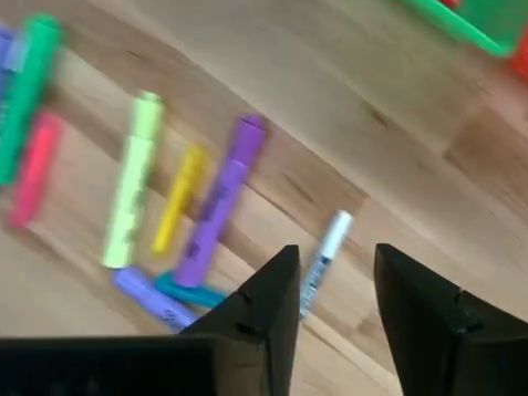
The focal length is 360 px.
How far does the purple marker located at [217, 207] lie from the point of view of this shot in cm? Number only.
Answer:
23
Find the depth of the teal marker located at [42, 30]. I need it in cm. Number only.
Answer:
23
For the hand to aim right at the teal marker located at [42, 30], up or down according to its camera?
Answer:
up
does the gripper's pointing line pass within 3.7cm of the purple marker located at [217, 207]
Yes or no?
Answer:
no
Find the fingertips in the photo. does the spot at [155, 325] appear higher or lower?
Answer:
lower
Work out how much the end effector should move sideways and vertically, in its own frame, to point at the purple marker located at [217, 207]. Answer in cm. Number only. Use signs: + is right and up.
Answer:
(-7, -3)
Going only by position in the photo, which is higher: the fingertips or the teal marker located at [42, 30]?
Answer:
the teal marker located at [42, 30]
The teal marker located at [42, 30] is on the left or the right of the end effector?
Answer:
left
